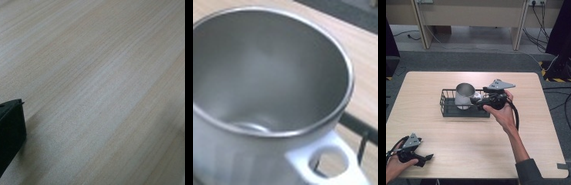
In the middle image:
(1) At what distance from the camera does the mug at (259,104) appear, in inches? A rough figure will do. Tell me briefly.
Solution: The mug at (259,104) has a depth from the camera of 10 in.
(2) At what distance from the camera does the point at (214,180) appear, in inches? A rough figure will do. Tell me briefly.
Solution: The point at (214,180) has a depth from the camera of 7 in.
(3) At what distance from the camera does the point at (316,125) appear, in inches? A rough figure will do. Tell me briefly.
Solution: The point at (316,125) has a depth from the camera of 6 in.
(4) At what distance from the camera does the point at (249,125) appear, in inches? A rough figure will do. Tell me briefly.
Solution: The point at (249,125) has a depth from the camera of 10 in.
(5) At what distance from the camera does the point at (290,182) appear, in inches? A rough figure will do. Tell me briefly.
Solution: The point at (290,182) has a depth from the camera of 8 in.
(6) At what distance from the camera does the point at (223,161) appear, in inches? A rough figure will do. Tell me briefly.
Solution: The point at (223,161) has a depth from the camera of 7 in.
